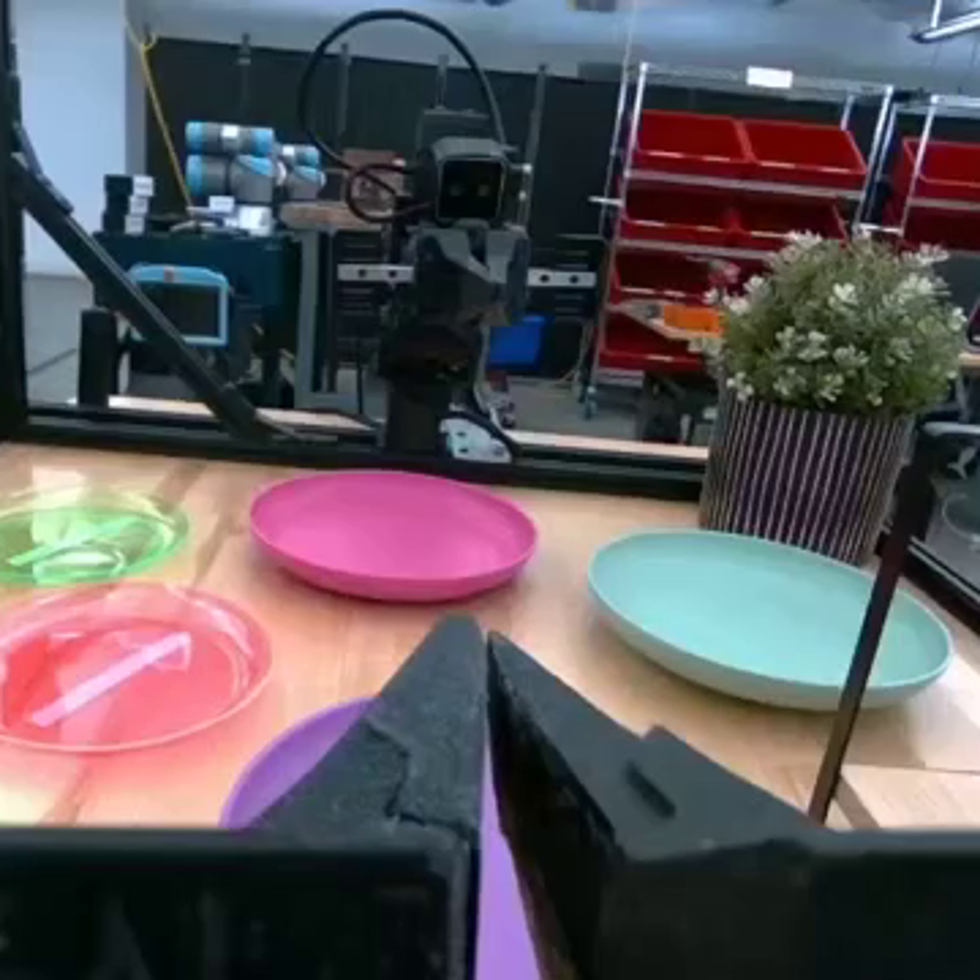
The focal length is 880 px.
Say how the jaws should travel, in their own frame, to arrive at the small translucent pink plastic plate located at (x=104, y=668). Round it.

left by 15 cm, down by 18 cm, forward by 28 cm

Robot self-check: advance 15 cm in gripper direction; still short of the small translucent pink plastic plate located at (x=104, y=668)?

yep

